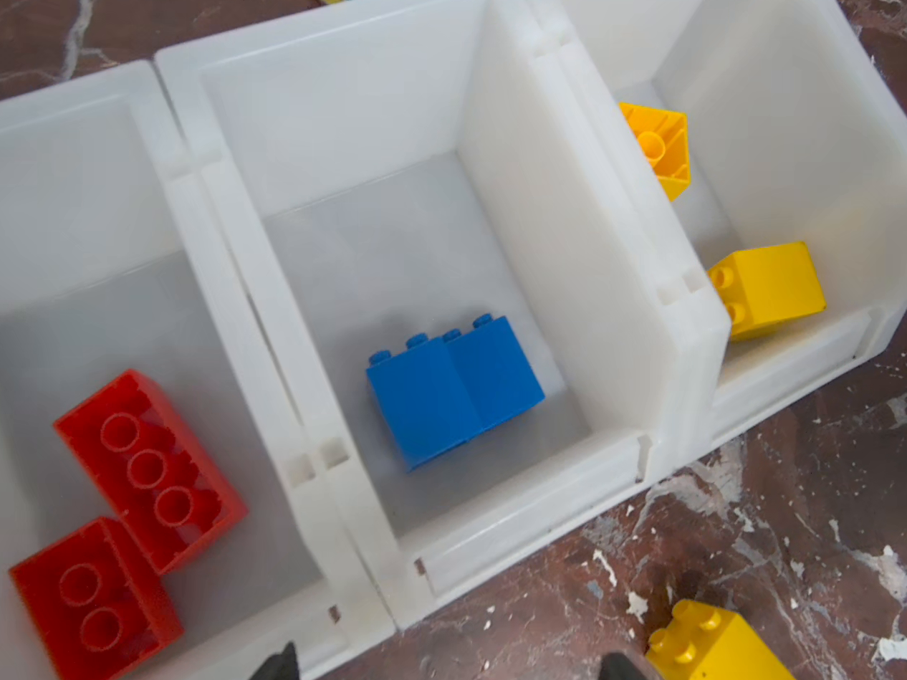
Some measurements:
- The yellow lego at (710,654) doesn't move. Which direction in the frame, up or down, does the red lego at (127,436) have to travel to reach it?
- down
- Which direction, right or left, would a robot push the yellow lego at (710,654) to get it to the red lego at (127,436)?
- left
